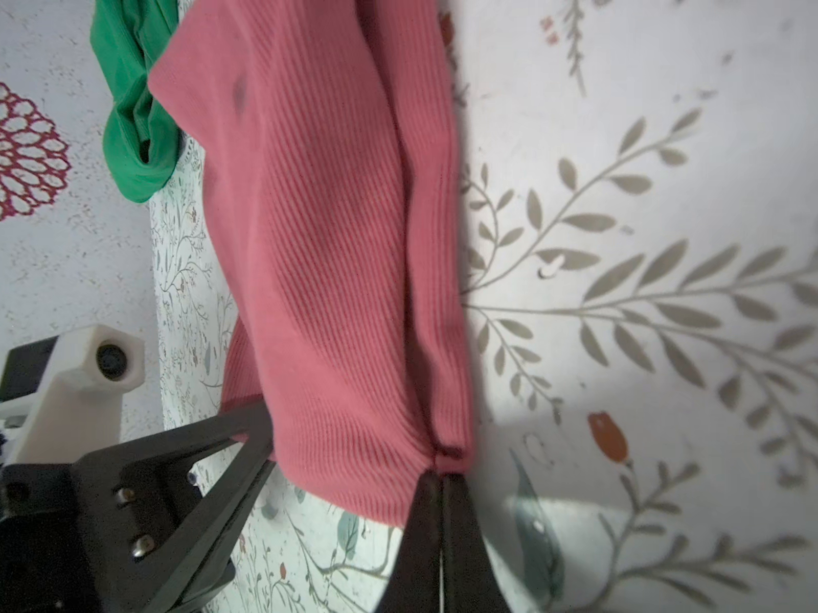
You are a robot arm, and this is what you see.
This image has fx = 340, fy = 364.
[request] Horizontal and vertical move so the jaws point at the red fabric at column 304, row 88?
[reply] Correction is 1.3 in to the left and 3.7 in up.
[request] From this vantage point, how far off is the red fabric at column 304, row 88?
[reply] Maybe 3.5 in.
